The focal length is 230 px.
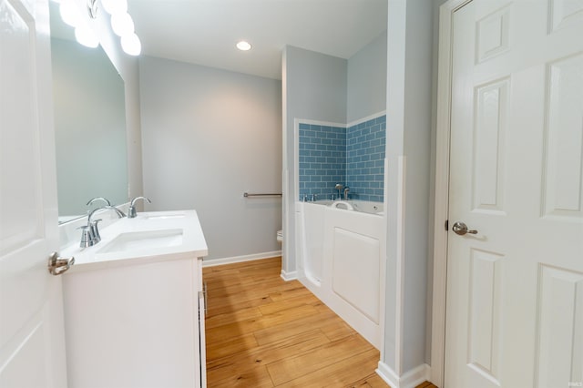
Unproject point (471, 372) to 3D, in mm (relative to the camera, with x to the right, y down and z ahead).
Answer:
(882, 873, 1104)

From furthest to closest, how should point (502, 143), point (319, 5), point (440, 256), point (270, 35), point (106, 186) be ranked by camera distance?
point (270, 35)
point (319, 5)
point (106, 186)
point (440, 256)
point (502, 143)

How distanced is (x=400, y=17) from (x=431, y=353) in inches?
71.6

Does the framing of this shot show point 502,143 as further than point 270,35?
No

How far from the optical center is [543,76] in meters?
0.88

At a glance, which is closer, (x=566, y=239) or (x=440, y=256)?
(x=566, y=239)

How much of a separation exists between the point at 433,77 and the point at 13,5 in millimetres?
1601

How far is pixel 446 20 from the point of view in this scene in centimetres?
116

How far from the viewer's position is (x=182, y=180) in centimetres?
283

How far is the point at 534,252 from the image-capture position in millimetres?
904

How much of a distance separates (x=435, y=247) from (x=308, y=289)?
1.47 meters

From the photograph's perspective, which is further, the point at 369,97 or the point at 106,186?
the point at 369,97

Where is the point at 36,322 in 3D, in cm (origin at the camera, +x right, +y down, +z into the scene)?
(-67, 34, 60)

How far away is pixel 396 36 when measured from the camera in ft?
3.91

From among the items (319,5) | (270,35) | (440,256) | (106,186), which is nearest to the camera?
(440,256)

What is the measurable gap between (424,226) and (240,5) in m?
2.21

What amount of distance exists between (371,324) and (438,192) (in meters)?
1.01

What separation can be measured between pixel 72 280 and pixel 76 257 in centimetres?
9

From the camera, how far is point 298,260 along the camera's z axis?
2.57 metres

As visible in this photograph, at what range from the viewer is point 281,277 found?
2650 mm

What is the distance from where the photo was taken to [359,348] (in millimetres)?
1532

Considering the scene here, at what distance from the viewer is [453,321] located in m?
1.17

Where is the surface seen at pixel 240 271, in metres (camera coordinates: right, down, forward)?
(-0.63, 0.97, 2.82)
